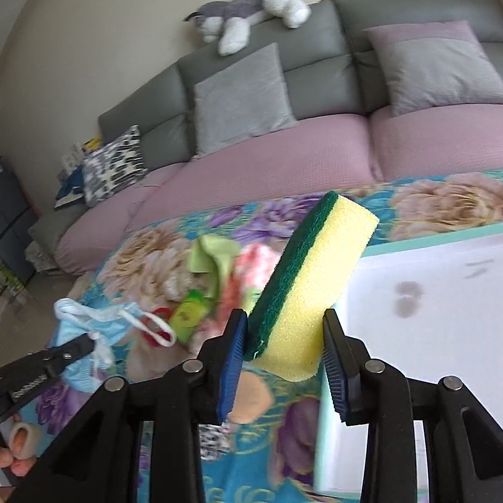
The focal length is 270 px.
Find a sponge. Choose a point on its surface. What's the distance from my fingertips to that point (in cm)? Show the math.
Where the fingertips would meet: pixel (282, 319), depth ≈ 12.9 cm
Sponge: pixel (312, 287), depth ≈ 11.2 cm
Ahead = object depth - fingertip depth = 11.2 - 12.9 = -1.7 cm
Right of the fingertips ≈ 1.3 cm
Down from the fingertips ≈ -1.9 cm
Distance = √(ahead² + right² + down²) = √((-1.7)² + 1.3² + (-1.9)²) = 2.9 cm
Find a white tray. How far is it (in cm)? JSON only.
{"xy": [491, 330], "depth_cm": 17.0}
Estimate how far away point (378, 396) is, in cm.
6.2
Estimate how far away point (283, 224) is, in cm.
40.8
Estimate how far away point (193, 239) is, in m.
0.470
